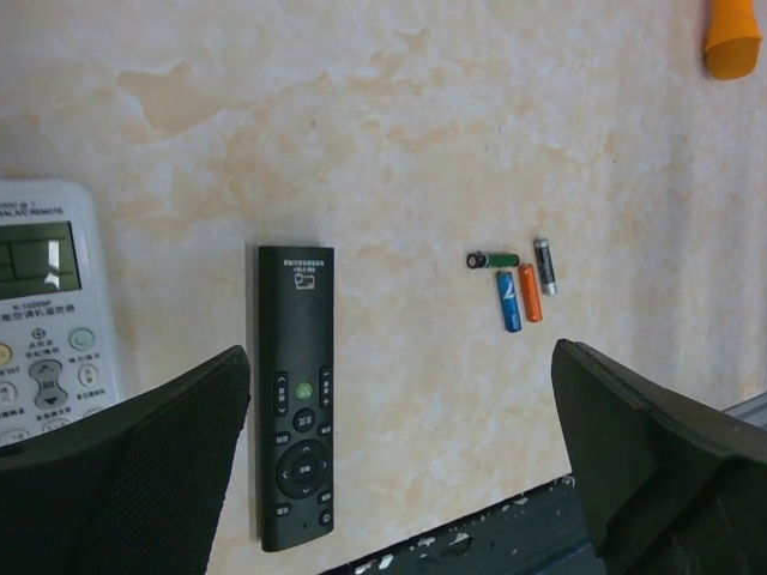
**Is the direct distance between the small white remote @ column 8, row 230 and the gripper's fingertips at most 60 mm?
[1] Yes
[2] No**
[2] No

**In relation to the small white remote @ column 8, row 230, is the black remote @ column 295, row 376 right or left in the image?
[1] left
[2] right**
[2] right

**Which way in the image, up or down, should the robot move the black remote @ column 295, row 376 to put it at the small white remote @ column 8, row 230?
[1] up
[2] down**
[1] up

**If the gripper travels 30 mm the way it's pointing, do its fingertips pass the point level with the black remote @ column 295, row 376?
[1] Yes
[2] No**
[2] No

